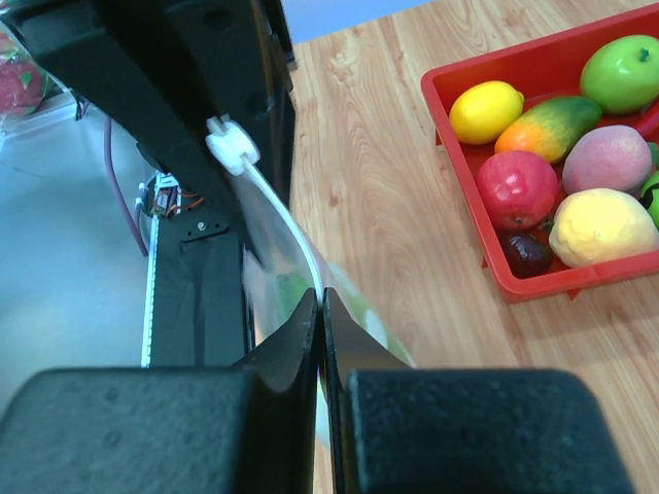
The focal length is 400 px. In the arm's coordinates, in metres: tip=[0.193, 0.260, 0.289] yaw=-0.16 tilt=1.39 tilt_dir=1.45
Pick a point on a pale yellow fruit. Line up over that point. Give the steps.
Pale yellow fruit: at (602, 225)
Spot straight below the gripper: (322, 299)
Error right in the image ~ 0.201 m
Error up in the image ~ 0.126 m
Image right, in the arm's axes = (cos(yaw), sin(yaw)) = (cos(-0.16), sin(-0.16)) = (0.987, -0.159)
Image up, in the arm's axes = (-sin(yaw), cos(yaw)) = (0.159, 0.987)
Move = error right * image right + error up * image up = 0.201 * (0.987, -0.159) + 0.126 * (0.159, 0.987) = (0.218, 0.092) m
Target = tip + move = (0.193, 0.260) + (0.218, 0.092) = (0.411, 0.352) m
Length of the move = sqrt(0.218**2 + 0.092**2) = 0.237 m
Lined up before moving (within 0.02 m)? 0.237 >= 0.02, so no
